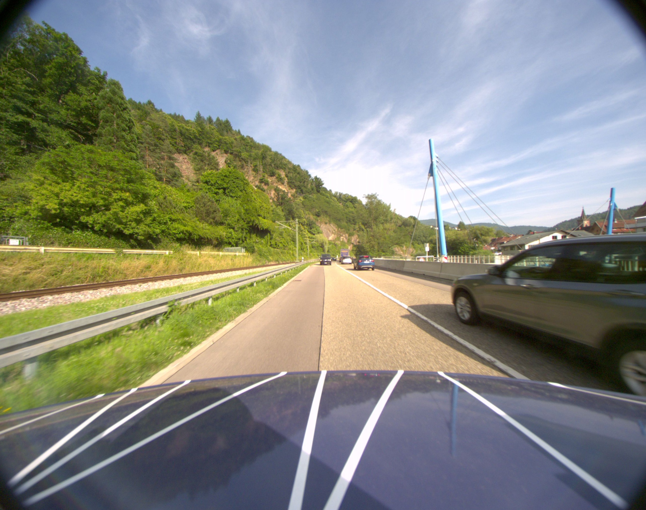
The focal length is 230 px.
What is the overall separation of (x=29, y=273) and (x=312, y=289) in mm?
13362

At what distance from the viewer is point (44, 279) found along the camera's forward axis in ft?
37.0

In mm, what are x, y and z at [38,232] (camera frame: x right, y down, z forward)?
(-19026, -1630, 15121)

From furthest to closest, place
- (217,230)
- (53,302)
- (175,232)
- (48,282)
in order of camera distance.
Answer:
(217,230), (175,232), (48,282), (53,302)

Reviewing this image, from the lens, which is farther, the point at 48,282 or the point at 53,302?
the point at 48,282

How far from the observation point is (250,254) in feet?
119

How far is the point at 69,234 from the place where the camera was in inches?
655

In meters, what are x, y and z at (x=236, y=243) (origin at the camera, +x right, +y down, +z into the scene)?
(-14.81, -2.43, 38.33)

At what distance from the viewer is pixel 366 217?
154 ft

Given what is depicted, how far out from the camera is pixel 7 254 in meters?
11.0

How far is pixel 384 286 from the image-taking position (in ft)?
39.4

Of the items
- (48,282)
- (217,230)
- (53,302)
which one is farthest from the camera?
(217,230)

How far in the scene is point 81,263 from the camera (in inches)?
527

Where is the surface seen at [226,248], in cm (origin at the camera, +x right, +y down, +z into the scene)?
(-1521, -144, 3527)

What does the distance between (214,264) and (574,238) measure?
106 metres

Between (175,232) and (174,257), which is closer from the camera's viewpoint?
(174,257)

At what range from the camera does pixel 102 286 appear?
1210cm

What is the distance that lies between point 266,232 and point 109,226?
35.0m

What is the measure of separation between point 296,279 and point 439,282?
355 inches

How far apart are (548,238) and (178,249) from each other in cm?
10416

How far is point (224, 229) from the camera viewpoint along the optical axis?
36.7m

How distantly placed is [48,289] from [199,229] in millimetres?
18333

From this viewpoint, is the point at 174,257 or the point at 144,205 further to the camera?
the point at 144,205
